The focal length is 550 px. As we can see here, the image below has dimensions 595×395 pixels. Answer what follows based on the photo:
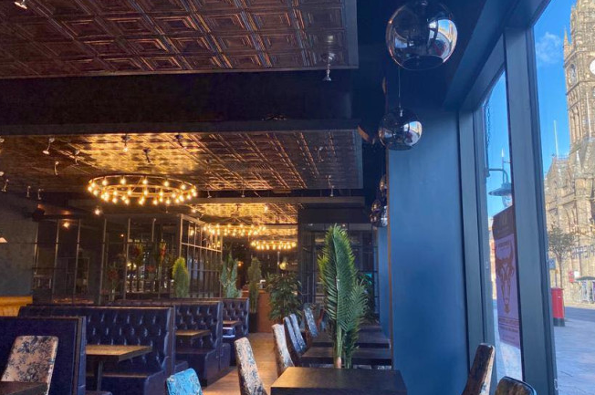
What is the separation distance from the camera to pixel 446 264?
5.05 m

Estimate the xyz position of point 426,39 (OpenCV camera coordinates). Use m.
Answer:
(0.57, -0.70, 2.42)

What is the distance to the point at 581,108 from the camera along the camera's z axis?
2705mm

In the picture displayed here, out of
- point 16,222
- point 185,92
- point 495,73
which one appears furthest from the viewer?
point 16,222

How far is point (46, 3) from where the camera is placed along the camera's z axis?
169 inches

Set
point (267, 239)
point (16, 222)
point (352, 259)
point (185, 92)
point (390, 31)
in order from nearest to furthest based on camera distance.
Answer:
point (390, 31) < point (352, 259) < point (185, 92) < point (16, 222) < point (267, 239)

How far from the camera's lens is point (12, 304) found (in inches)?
423

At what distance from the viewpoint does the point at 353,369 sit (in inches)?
154

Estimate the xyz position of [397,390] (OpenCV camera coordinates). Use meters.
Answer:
(0.56, 1.08, 3.06)

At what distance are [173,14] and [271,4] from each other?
0.82 meters

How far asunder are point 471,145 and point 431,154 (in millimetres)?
386

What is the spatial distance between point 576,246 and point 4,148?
7943 millimetres

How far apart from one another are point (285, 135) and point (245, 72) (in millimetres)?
1044

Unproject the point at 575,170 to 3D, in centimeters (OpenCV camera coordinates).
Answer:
(143, -14, 280)

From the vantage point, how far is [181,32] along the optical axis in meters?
4.82

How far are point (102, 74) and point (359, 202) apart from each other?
27.3ft

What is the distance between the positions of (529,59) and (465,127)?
5.66 feet

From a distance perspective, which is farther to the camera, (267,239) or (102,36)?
(267,239)

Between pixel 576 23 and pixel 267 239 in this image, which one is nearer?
pixel 576 23

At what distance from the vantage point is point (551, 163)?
3.24m

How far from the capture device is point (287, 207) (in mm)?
14232

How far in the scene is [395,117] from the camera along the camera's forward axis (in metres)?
4.20
